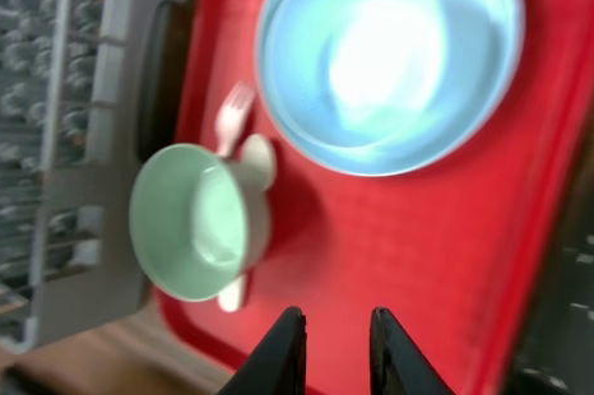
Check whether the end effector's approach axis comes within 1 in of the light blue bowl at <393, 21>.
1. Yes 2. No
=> 2
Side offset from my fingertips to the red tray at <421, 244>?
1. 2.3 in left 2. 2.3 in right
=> 2
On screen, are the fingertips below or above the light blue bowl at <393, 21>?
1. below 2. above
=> 1
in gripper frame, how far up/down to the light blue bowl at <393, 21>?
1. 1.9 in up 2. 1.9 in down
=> 1
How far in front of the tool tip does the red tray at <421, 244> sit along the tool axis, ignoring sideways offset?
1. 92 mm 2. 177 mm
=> 2
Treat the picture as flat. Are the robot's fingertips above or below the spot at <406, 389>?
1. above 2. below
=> 1
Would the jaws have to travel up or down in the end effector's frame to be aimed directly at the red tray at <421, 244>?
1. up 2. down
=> 2
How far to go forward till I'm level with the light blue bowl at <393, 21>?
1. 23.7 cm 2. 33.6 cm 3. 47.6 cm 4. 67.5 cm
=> 1
